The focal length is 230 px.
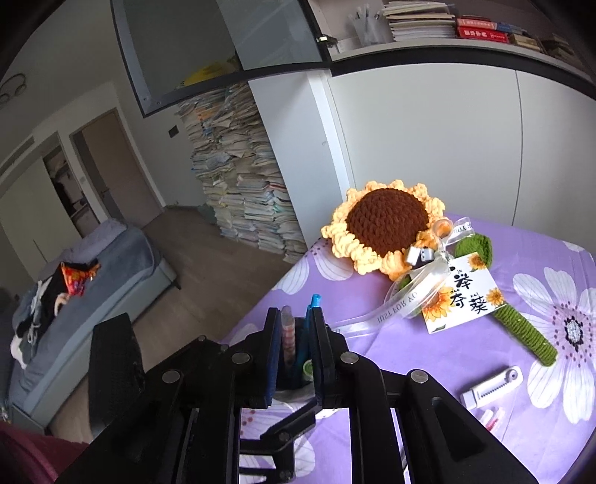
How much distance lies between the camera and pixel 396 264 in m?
0.292

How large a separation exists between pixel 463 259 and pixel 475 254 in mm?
20

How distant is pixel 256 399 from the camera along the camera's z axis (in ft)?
0.212

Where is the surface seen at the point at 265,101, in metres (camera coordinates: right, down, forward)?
(-0.100, -0.494, 0.615)

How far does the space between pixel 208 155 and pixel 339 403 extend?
4.539 ft

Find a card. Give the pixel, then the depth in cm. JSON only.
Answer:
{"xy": [462, 298], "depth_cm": 21.4}

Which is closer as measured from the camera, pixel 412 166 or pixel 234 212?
pixel 412 166

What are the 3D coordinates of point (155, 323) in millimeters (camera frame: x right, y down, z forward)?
(-864, 422, 1177)

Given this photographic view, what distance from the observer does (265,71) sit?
1.202ft

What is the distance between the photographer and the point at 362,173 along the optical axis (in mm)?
674

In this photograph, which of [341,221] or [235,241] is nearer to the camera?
[341,221]

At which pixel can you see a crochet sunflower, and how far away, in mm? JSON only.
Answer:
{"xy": [387, 223], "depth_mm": 303}

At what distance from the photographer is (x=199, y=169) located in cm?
134.1

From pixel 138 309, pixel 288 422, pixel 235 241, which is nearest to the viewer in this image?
pixel 288 422

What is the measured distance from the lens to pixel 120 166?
2618 mm

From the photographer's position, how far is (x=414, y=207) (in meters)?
0.306

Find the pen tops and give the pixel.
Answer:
(287, 317)

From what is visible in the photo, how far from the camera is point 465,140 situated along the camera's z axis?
0.400 meters

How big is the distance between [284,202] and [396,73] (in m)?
0.759

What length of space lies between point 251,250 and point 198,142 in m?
0.775
